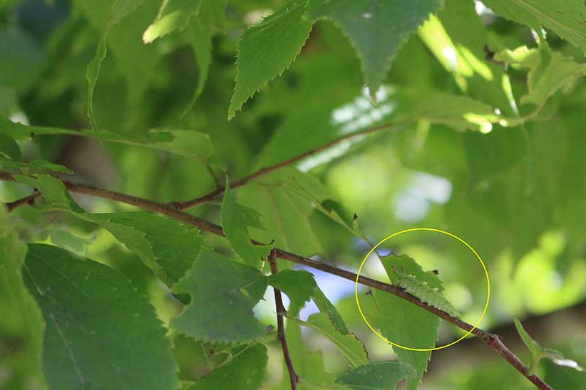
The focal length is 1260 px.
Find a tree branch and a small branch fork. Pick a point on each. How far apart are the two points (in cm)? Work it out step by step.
Tree branch: pixel (279, 166), depth ~ 44.2 cm
Small branch fork: pixel (284, 346), depth ~ 38.8 cm
Offset across the image ~ 6.1 cm
Depth offset = 44.2 - 38.8 = 5.4 cm
Distance = sqrt(offset across the image**2 + depth offset**2) = sqrt(6.1**2 + 5.4**2) = 8.1 cm
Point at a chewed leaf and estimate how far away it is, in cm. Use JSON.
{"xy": [545, 351], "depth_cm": 37.5}
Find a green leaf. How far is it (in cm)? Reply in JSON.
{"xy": [101, 363], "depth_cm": 34.5}
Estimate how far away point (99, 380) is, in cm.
34.1
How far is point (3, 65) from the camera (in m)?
0.66
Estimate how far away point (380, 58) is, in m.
0.33
